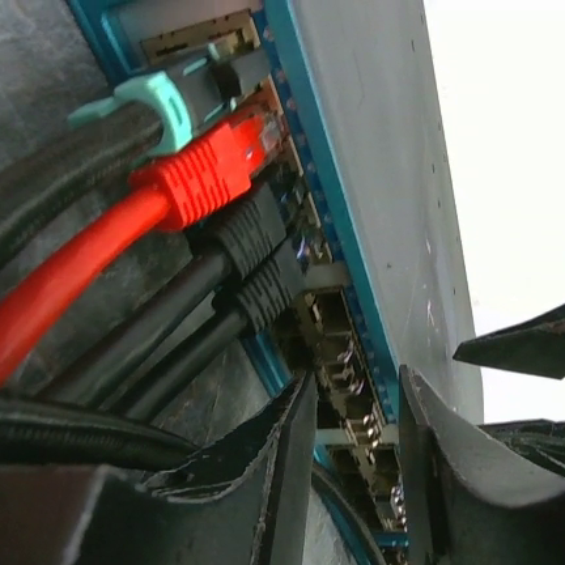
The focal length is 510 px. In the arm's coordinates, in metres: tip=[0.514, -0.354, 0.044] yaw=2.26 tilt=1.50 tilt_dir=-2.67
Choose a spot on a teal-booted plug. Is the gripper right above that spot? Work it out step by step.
Teal-booted plug: at (153, 90)
Spot straight below the gripper: (349, 380)
Gap right in the picture: about -0.092 m
Gap up in the picture: about 0.015 m
Picture right, in the arm's axes = (cos(yaw), sin(yaw)) = (cos(2.26), sin(2.26)) = (-0.636, 0.772)
Picture up, in the arm's axes = (-sin(yaw), cos(yaw)) = (-0.772, -0.636)
Move = gap right * picture right + gap up * picture up = -0.092 * (-0.636, 0.772) + 0.015 * (-0.772, -0.636) = (0.047, -0.081) m
Goal = tip + move = (0.514, -0.354) + (0.047, -0.081) = (0.561, -0.435) m
Distance to move = sqrt(0.047^2 + (-0.081)^2) = 0.094 m
Lined up (within 0.02 m)? 0.094 >= 0.02, so no
